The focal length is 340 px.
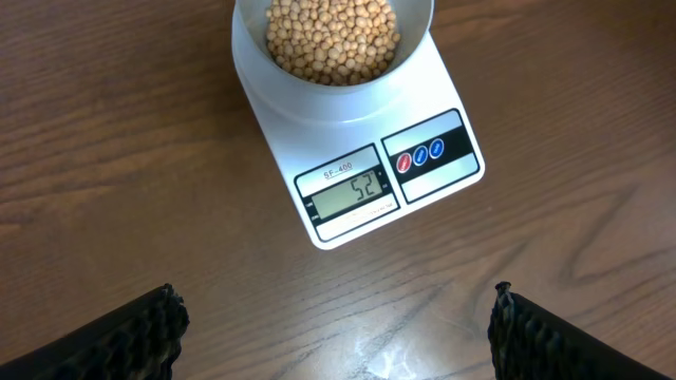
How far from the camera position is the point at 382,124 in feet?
0.863

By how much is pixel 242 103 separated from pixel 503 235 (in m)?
0.243

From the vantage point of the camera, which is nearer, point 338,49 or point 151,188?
point 338,49

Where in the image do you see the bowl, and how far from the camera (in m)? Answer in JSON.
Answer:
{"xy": [337, 78], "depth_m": 0.230}

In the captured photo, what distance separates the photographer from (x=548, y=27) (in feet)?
1.005

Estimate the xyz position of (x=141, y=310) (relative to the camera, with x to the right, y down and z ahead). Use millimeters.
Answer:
(-48, 29, 81)

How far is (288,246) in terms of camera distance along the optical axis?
0.897 ft

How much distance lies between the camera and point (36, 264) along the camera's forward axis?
25.6 cm

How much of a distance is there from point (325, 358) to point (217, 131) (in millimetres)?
200

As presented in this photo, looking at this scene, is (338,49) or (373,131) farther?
(373,131)

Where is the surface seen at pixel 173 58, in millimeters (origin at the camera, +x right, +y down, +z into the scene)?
(-136, -107, 275)

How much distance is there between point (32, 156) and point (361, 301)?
27.9 centimetres

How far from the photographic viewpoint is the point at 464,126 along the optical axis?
10.68 inches

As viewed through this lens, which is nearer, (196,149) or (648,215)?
(196,149)

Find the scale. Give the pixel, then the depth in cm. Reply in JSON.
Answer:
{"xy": [391, 173], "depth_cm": 26.6}

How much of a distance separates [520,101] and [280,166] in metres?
0.215

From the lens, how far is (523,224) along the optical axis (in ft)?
0.956

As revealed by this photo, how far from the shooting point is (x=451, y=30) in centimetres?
29.8

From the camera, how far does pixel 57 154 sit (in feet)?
0.862
